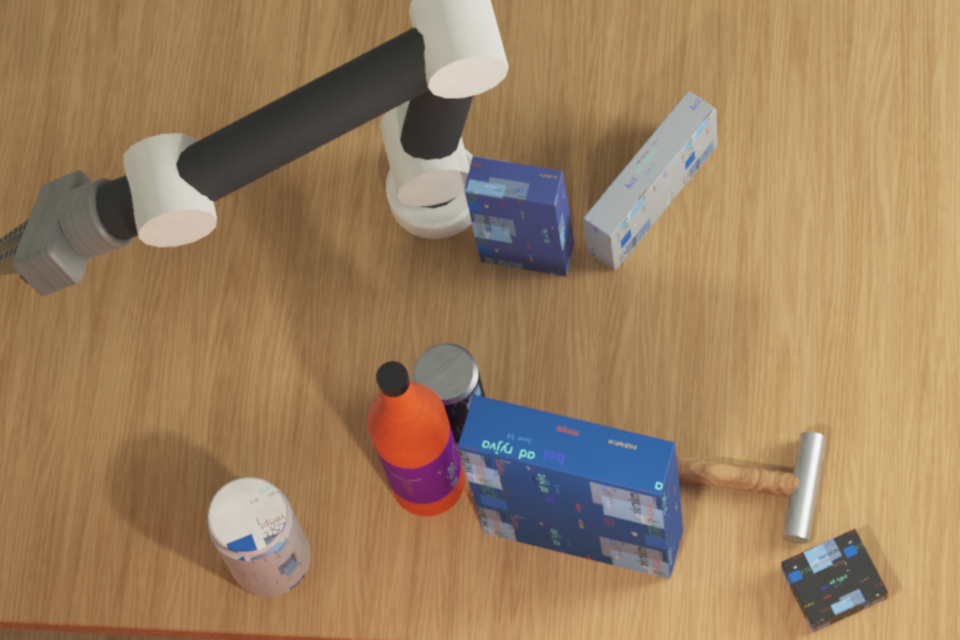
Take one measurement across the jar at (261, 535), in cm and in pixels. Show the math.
Actual size ≈ 8.1 cm
Edge pixels: (221, 555), (296, 518)
Size in pixels = √((296 - 221)² + (555 - 518)²) = 84 px
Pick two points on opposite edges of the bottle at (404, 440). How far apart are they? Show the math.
Actual size ≈ 7.4 cm
Edge pixels: (376, 450), (449, 426)
Size in pixels = √((449 - 376)² + (450 - 426)²) = 77 px
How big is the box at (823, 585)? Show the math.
Actual size ≈ 8.3 cm
Edge pixels: (795, 598), (872, 563)
Size in pixels = √((872 - 795)² + (598 - 563)²) = 85 px
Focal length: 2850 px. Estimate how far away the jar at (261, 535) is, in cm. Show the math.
Depth = focal length · actual size / size in pixels = 2850 · 8.1 / 84 = 274.8 cm
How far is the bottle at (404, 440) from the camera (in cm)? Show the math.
Depth = focal length · actual size / size in pixels = 2850 · 7.4 / 77 = 273.9 cm
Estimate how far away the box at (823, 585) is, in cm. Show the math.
Depth = focal length · actual size / size in pixels = 2850 · 8.3 / 85 = 278.3 cm
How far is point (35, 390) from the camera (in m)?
2.990
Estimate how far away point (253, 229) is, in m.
3.036
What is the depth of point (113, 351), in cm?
299.8
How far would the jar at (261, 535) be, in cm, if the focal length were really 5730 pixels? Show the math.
Depth = focal length · actual size / size in pixels = 5730 · 8.1 / 84 = 552.5 cm
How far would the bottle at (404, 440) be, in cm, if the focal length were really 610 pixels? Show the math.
Depth = focal length · actual size / size in pixels = 610 · 7.4 / 77 = 58.6 cm
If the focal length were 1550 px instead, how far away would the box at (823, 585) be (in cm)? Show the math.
Depth = focal length · actual size / size in pixels = 1550 · 8.3 / 85 = 151.4 cm
